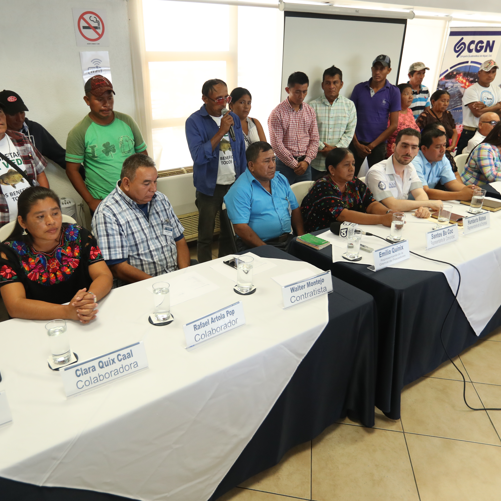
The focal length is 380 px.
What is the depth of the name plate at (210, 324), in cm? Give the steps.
Opposite edges: (185, 337), (243, 312)
Real span: about 22.1 cm
Span in the image = sqrt((243 - 185)^2 + (337 - 312)^2) = 63 px
Depth = focal length * real span / span in the image = 380 * 22.1 / 63 = 133.3 cm
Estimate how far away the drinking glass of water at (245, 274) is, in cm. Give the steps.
Opposite edges: (244, 254), (245, 294)
Real span: about 16.3 cm
Span in the image = sqrt((245 - 244)^2 + (294 - 254)^2) = 40 px
Depth = focal length * real span / span in the image = 380 * 16.3 / 40 = 154.8 cm
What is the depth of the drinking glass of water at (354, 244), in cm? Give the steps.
Opposite edges: (354, 228), (352, 260)
Real span: about 15.5 cm
Span in the image = sqrt((354 - 352)^2 + (260 - 228)^2) = 32 px
Depth = focal length * real span / span in the image = 380 * 15.5 / 32 = 184.1 cm
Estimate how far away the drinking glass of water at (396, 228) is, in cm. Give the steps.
Opposite edges: (398, 211), (394, 242)
Real span: about 17.2 cm
Span in the image = sqrt((398 - 394)^2 + (242 - 211)^2) = 31 px
Depth = focal length * real span / span in the image = 380 * 17.2 / 31 = 210.8 cm
